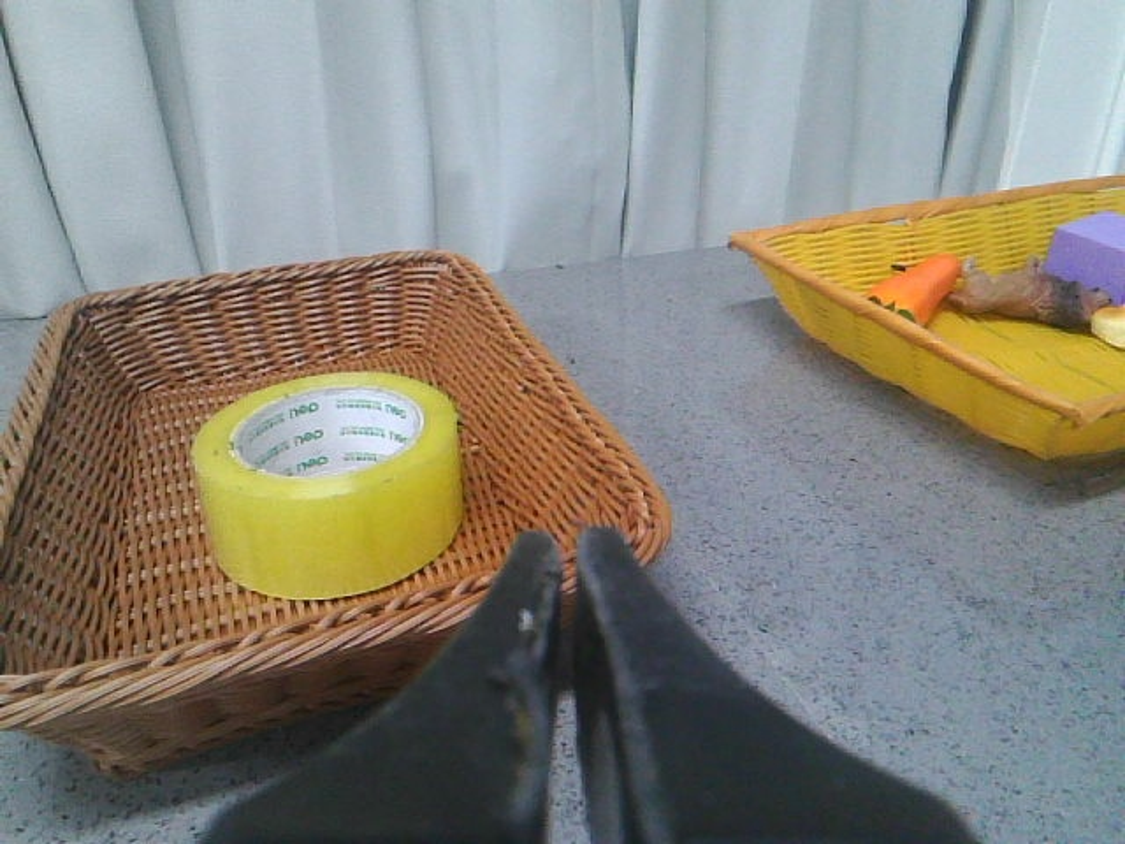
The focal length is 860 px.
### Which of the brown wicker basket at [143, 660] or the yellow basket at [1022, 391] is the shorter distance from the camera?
the brown wicker basket

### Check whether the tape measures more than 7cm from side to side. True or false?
true

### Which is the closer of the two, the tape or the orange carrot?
the tape

